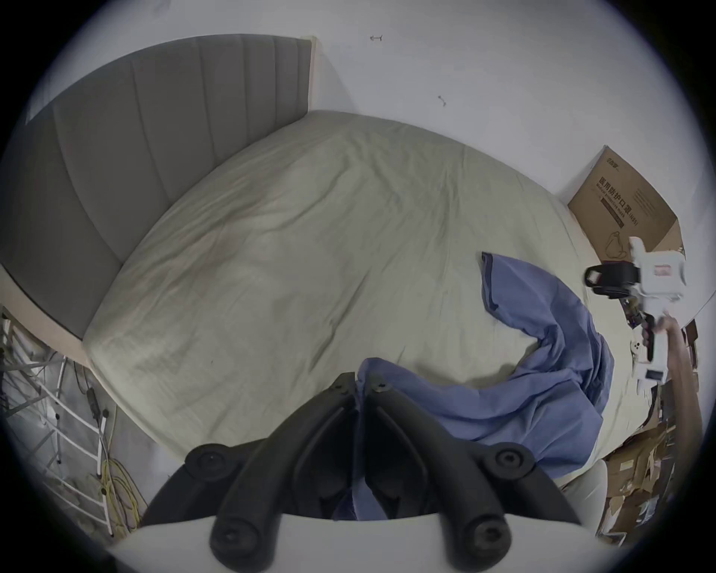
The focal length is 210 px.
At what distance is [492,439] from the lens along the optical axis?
0.17 meters

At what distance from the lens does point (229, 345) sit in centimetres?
19.5

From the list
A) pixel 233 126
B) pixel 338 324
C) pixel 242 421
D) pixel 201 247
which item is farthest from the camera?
pixel 233 126

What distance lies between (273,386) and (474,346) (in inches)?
9.34

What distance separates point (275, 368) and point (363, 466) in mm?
135

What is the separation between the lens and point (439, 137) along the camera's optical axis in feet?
2.33

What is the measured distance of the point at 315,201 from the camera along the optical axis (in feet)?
1.11

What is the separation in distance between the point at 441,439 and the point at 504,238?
0.45 m

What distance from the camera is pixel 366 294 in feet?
0.83

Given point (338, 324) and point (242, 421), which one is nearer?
point (242, 421)

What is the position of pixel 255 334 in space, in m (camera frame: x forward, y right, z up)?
(0.207, -0.110, -0.050)

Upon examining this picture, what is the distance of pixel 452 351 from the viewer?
229mm

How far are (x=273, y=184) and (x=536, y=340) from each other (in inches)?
21.05

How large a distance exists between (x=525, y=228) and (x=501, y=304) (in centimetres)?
31.9

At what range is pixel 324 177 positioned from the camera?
38.3cm

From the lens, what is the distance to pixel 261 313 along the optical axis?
0.22 m

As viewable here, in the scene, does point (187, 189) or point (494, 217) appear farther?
point (494, 217)

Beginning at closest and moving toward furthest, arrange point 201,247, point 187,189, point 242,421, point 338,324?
point 242,421 → point 338,324 → point 201,247 → point 187,189

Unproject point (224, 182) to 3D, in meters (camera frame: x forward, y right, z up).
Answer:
(0.348, -0.277, 0.216)

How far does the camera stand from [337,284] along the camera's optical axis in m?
0.26

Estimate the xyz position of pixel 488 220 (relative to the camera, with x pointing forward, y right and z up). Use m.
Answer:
(0.397, 0.286, 0.147)

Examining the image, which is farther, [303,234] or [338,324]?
[303,234]

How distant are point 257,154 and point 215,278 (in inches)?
15.00
